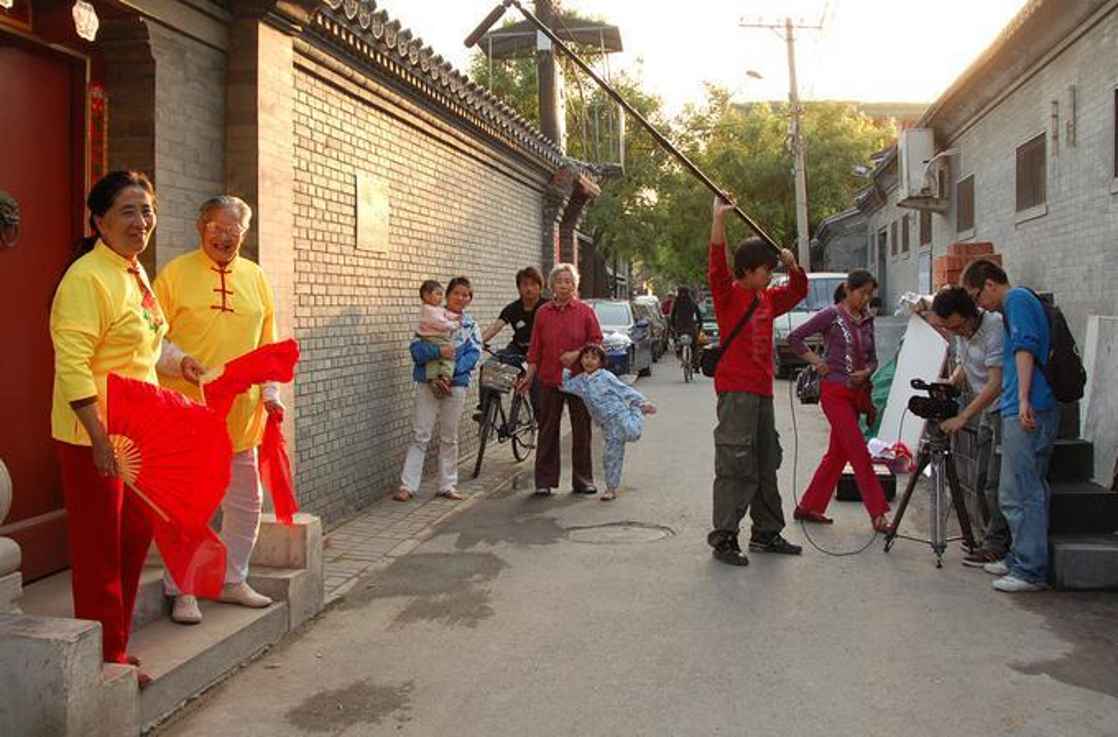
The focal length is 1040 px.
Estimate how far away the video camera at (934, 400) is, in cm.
639.5
